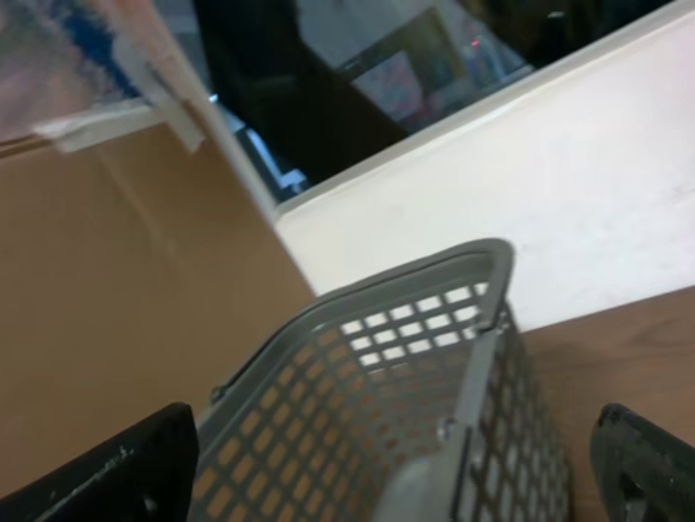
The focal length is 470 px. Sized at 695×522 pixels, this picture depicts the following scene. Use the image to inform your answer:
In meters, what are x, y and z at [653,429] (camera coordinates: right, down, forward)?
(0.051, 0.028, 0.074)

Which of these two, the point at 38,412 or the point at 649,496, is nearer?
the point at 649,496

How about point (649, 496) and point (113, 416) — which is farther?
point (113, 416)

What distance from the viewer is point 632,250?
2.194ft

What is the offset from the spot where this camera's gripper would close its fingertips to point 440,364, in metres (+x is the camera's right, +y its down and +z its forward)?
(0.097, 0.083, 0.429)

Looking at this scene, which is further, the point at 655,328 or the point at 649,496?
the point at 655,328

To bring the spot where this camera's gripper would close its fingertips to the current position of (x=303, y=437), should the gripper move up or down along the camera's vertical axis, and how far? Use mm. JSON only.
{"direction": "down", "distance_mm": 155}

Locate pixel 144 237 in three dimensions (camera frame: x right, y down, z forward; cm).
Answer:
(-26.5, -3.1, 64.4)

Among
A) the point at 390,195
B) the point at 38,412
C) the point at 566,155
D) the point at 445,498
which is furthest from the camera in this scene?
the point at 390,195

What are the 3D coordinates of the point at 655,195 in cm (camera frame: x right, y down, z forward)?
(43.6, -9.4, 62.5)

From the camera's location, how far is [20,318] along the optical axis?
1.640 feet

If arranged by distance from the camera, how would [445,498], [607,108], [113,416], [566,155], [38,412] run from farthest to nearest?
[566,155] → [607,108] → [113,416] → [38,412] → [445,498]

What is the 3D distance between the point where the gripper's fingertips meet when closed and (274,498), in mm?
418

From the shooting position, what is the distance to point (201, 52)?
2.705 ft

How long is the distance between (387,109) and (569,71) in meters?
0.275

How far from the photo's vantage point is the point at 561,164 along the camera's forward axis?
656 mm

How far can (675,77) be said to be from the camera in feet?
1.834

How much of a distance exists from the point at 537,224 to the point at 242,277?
1.542ft

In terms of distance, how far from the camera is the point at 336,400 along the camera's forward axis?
0.564 metres

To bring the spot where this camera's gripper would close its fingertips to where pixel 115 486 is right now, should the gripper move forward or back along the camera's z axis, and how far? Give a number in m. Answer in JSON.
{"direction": "back", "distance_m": 0.023}

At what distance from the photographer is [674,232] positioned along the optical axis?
635 millimetres

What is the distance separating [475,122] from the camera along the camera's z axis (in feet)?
2.220

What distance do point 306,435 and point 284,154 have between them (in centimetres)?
50.9

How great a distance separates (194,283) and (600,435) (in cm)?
65.3

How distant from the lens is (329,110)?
0.784 metres

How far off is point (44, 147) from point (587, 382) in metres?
0.742

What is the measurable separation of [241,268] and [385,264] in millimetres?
247
